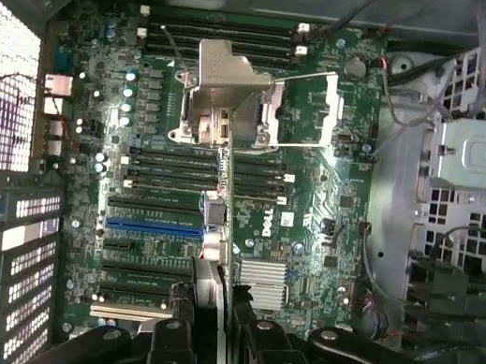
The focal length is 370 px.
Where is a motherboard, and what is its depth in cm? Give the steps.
Location: (138, 228)
Opposite edges: (52, 166), (369, 188)
Span in pixels = sqrt((369 - 52)^2 + (188 - 166)^2) = 318 px
Actual span: about 29.2 cm
Distance = focal length * actual span / span in pixels = 370 * 29.2 / 318 = 34.0 cm
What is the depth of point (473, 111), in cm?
28.1
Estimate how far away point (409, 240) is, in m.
0.356
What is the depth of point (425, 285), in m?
0.281
